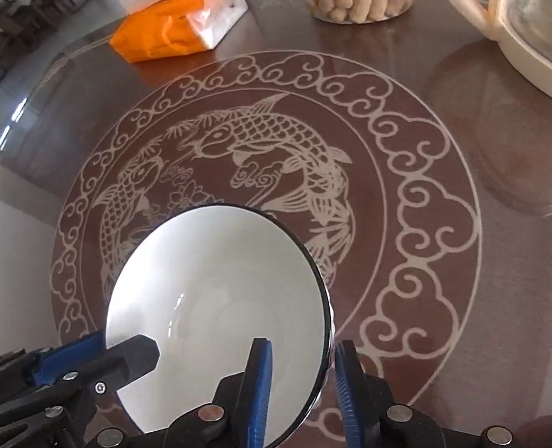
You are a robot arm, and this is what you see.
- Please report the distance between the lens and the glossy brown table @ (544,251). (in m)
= 0.142
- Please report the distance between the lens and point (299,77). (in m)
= 0.251
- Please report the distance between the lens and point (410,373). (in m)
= 0.146
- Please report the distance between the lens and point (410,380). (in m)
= 0.144
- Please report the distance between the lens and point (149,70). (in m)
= 0.346
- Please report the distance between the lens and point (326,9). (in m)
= 0.253
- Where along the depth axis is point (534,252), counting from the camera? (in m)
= 0.144
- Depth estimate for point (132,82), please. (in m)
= 0.350
